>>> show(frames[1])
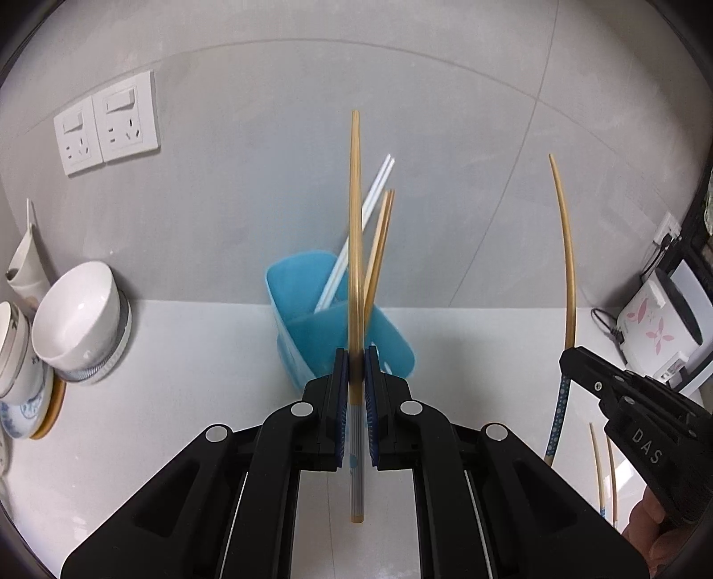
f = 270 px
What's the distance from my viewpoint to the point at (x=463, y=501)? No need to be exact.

Somewhere near 4 centimetres.

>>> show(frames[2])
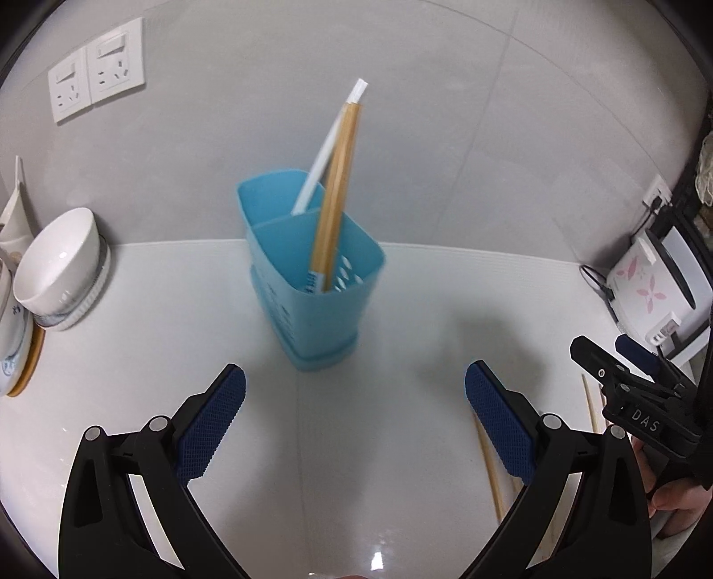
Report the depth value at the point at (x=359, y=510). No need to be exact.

Roughly 18 centimetres from the viewpoint.

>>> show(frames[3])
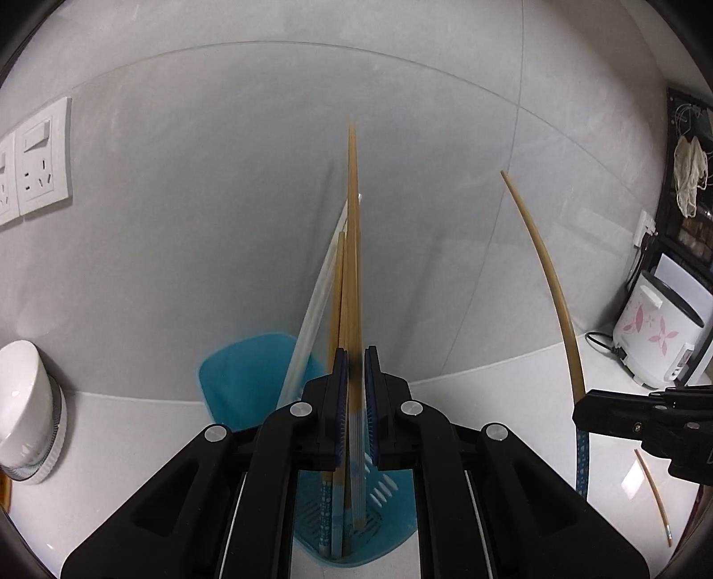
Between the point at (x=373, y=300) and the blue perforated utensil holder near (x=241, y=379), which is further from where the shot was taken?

The point at (x=373, y=300) is deeper.

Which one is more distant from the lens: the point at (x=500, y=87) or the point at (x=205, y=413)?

Looks like the point at (x=205, y=413).

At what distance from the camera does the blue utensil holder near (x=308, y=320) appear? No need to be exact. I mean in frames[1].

Roughly 23 centimetres.

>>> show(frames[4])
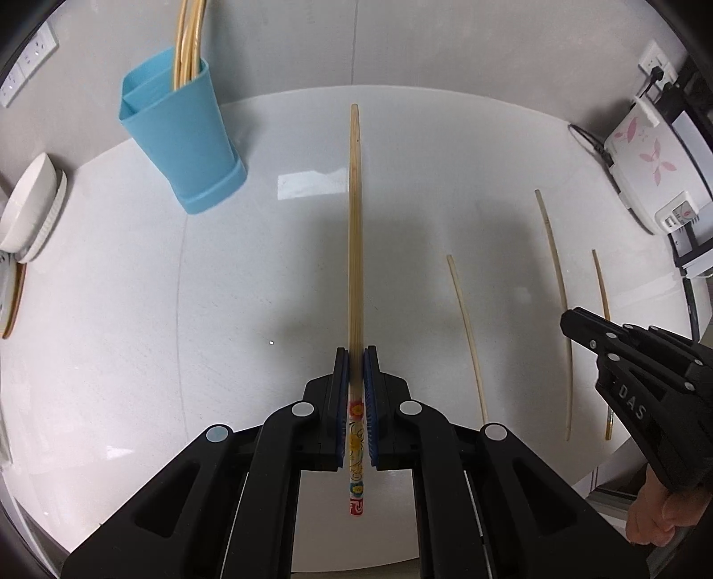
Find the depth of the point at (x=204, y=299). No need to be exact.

It's about 21 centimetres away.

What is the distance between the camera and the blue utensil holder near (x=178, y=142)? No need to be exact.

Estimated at 14 centimetres.

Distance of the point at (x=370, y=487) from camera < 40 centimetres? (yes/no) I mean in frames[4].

yes

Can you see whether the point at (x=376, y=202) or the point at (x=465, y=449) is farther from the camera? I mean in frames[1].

the point at (x=376, y=202)

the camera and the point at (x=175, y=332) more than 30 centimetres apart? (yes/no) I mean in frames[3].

no

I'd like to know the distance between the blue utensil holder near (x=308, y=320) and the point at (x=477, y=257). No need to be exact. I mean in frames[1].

roughly 24 centimetres

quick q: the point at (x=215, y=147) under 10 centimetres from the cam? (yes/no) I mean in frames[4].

no

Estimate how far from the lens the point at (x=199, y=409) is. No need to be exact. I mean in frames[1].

26 centimetres, roughly.

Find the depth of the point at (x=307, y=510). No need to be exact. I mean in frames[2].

It's roughly 17 centimetres from the lens.

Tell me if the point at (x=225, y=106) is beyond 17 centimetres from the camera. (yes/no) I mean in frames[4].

yes

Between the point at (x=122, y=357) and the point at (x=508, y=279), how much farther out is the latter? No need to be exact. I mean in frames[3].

8 centimetres, approximately.

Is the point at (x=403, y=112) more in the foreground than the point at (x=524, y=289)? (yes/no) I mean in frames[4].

no

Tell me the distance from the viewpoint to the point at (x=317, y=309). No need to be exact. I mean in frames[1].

The camera is 27 centimetres from the point at (x=317, y=309).

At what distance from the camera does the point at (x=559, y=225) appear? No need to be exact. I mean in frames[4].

Depth: 26 centimetres.

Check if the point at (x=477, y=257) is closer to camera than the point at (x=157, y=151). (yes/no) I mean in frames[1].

no

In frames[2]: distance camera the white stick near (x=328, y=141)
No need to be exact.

Roughly 22 centimetres.

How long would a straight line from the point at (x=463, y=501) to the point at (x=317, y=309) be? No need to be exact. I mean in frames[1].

24 centimetres

